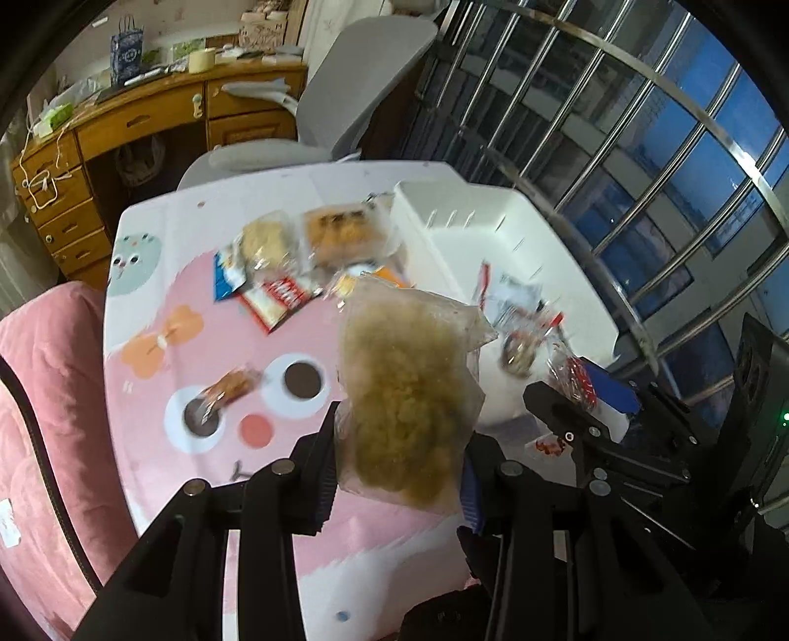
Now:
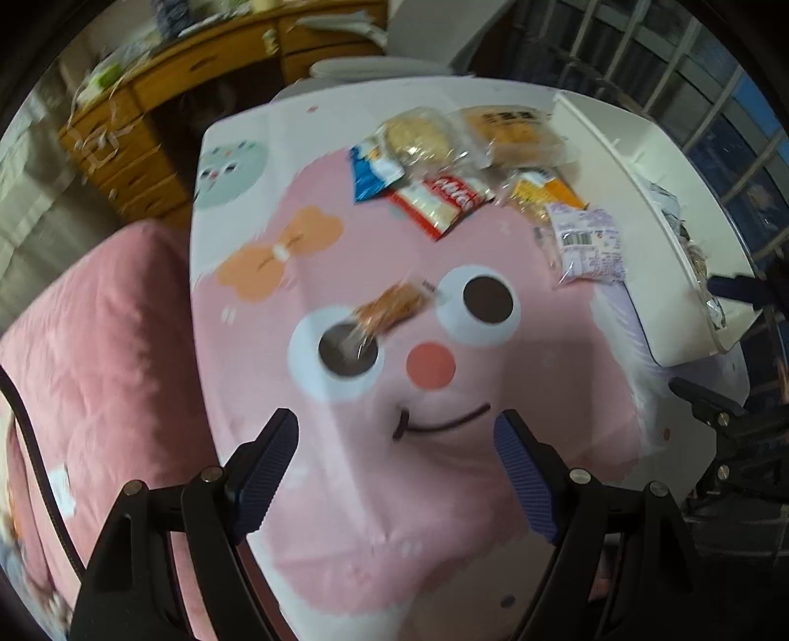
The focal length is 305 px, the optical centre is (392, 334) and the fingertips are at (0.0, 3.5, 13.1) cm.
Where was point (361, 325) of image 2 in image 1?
[207, 400]
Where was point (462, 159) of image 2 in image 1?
[292, 264]
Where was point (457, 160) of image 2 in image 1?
[288, 265]
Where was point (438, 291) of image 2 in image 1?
[263, 375]
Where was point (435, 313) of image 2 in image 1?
[260, 392]
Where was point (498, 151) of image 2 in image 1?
[322, 254]
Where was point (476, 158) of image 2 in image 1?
[302, 263]
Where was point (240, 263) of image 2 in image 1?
[136, 347]
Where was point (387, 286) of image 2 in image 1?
[226, 372]
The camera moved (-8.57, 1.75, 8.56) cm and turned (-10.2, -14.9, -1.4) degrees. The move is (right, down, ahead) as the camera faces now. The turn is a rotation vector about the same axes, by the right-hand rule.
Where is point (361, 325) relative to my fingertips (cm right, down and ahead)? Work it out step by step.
In image 1: (207, 400)
Lens distortion: too large to triangulate
Estimated depth ≈ 20.8 cm
Right of the camera = (x − centre x) × depth / focal length = (361 − 392) × 20.8 / 305 = -2.1 cm
Down from the camera = (y − centre y) × depth / focal length = (325 − 334) × 20.8 / 305 = -0.6 cm
From the fingertips = (right, down, depth) − fingertips = (-2.1, -0.6, 20.8) − (0.0, 3.5, 13.1) = (-2.1, -4.1, 7.7) cm
Would the fingertips close on that exact spot? no
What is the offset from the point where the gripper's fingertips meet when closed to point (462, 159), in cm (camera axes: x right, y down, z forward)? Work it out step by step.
In image 1: (292, 264)
Lens distortion: too large to triangulate
Estimated depth ≈ 23.1 cm
Right of the camera ≈ 6.2 cm
Down from the camera ≈ -15.5 cm
From the fingertips = (right, down, depth) − fingertips = (6.2, -15.5, 23.1) − (0.0, 3.5, 13.1) = (6.2, -19.0, 10.0) cm
Would the fingertips close on that exact spot? no
